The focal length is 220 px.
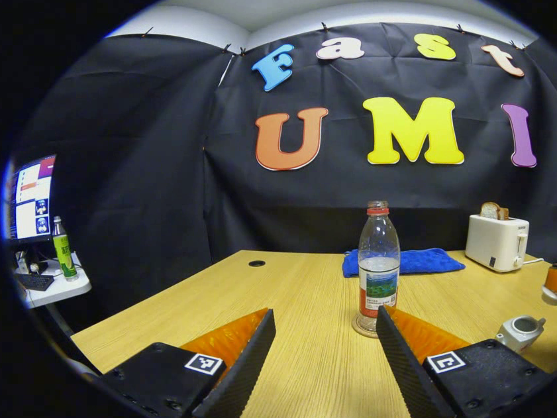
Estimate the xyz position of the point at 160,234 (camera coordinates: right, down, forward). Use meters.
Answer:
(-0.461, 0.098, 0.721)

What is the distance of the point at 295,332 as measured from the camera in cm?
26.2

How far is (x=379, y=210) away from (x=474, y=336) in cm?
25.4

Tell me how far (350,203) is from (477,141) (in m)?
0.540

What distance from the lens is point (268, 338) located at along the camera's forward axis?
0.382 ft

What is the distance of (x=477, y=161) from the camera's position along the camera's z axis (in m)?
0.455

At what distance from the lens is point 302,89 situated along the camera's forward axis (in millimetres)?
751

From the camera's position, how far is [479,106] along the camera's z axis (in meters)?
0.424

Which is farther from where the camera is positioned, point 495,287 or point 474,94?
point 474,94

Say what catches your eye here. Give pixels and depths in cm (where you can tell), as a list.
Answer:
- wooden table [304,379]: 16.2 cm
- monitor [29,197]
- green bottle [63,250]
- clear water bottle [379,266]
- small white teapot [519,331]
- lid [550,295]

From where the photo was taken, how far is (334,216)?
657mm

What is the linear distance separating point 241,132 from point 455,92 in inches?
34.72

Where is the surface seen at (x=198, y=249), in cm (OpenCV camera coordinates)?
(-34.4, 18.1, 83.3)

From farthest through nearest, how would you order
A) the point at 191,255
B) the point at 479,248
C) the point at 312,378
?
the point at 191,255, the point at 479,248, the point at 312,378

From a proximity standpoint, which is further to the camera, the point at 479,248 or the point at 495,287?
the point at 479,248

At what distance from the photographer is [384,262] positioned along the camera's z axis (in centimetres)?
22.2

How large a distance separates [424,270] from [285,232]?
0.482 m

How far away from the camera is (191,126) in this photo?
0.827 m
